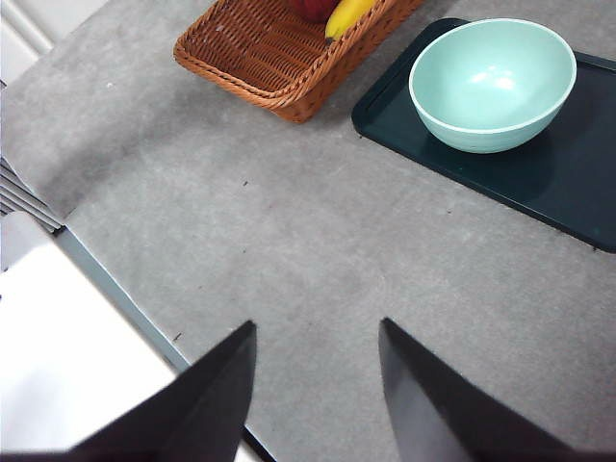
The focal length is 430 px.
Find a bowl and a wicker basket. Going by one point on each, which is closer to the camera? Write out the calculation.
Bowl: at (493, 81), depth ≈ 38.7 cm
Wicker basket: at (253, 47), depth ≈ 52.0 cm
Depths: 38.7 < 52.0
Closer to the camera: bowl
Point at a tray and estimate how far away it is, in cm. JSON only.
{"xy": [556, 178], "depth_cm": 33.8}
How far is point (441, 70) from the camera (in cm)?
38.1
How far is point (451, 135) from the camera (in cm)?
33.2
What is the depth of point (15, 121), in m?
0.613
